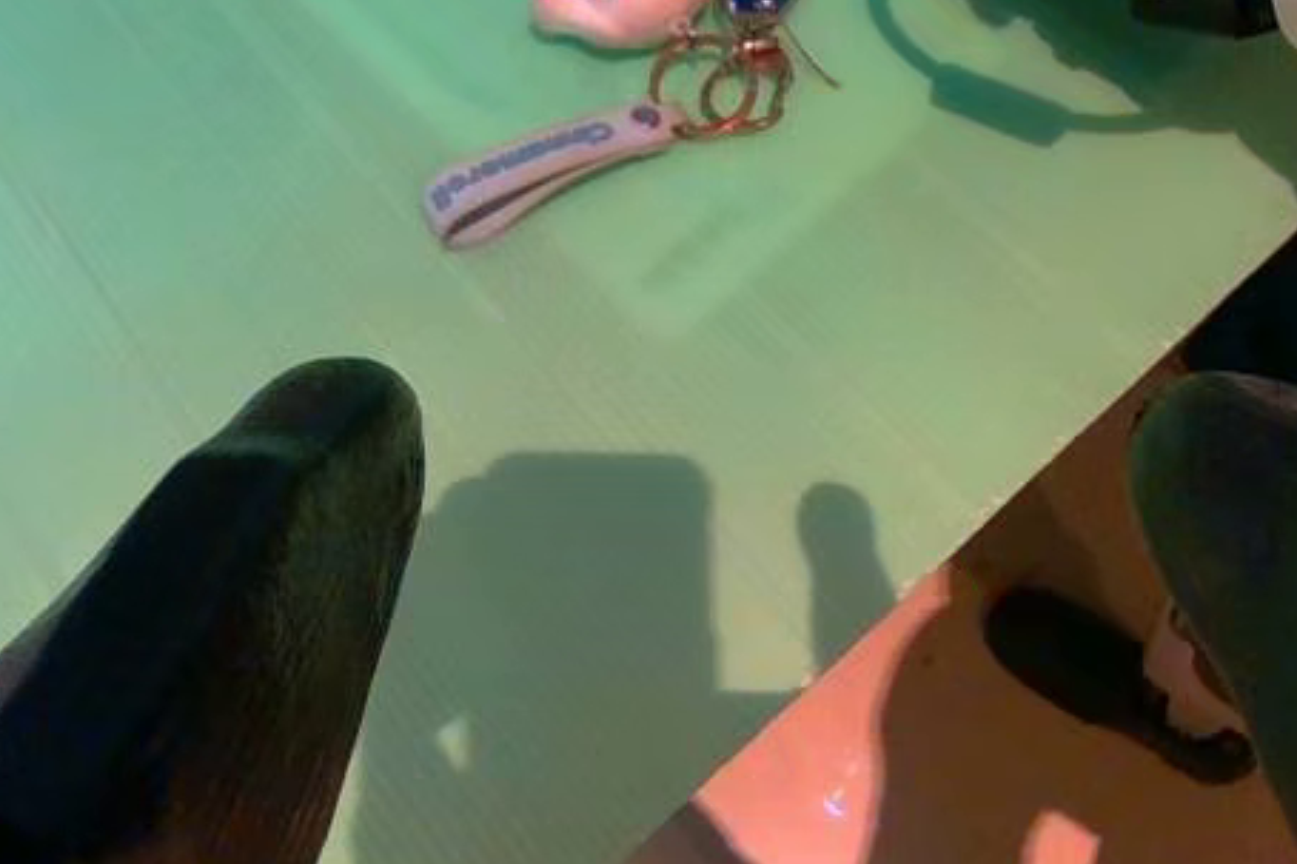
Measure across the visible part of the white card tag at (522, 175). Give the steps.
Actual size ≈ 6.6 cm
Edge pixels: (432, 221), (664, 105)
Size in the image = sqrt((664 - 432)^2 + (221 - 105)^2) = 259 px
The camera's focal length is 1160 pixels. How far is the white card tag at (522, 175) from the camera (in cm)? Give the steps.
Depth = focal length * actual size / size in the image = 1160 * 6.6 / 259 = 29.6 cm
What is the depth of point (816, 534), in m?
0.255
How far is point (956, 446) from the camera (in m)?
0.264
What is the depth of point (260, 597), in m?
0.067
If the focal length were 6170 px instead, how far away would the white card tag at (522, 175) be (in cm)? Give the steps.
Depth = focal length * actual size / size in the image = 6170 * 6.6 / 259 = 157.2 cm
